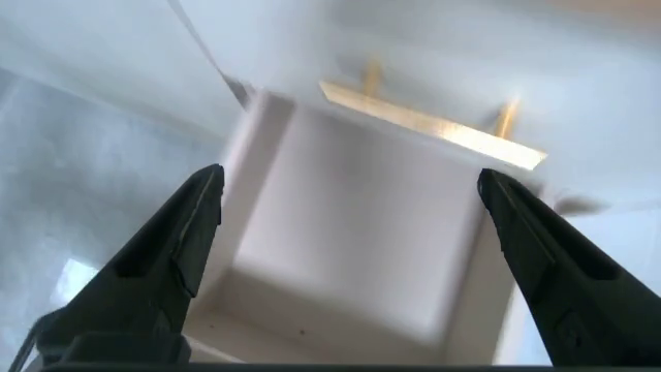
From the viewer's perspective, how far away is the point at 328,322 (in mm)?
463

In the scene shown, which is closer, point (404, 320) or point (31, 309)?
point (404, 320)

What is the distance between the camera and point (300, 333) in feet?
1.510

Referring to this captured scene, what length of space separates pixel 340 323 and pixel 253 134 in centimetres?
28.7

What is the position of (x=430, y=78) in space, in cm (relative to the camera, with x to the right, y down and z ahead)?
(5.7, -6.0, 18.8)

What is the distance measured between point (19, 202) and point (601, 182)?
3.992 ft

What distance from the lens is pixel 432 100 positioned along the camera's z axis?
213 millimetres

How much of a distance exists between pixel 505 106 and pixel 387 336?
36.7cm

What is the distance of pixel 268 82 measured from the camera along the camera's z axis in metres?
0.273

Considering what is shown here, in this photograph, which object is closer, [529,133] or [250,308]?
[529,133]

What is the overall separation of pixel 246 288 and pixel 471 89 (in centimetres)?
38.9

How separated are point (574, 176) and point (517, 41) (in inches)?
6.36

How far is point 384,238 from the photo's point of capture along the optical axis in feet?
1.555

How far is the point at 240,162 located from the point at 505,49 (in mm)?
255

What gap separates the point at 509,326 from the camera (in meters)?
0.324

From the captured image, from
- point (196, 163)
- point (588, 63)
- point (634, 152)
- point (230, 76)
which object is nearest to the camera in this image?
point (588, 63)

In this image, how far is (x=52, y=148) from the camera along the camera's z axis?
89.5cm

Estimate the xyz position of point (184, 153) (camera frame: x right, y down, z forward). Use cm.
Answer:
(-37.0, -7.9, 85.9)

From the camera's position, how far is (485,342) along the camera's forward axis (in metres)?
0.362

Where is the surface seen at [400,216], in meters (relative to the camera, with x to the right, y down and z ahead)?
(0.101, 0.045, 0.473)

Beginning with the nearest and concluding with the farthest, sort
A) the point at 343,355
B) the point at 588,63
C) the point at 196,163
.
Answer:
the point at 588,63 → the point at 343,355 → the point at 196,163

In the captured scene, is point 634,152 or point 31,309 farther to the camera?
point 31,309

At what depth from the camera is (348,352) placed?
45.4 cm
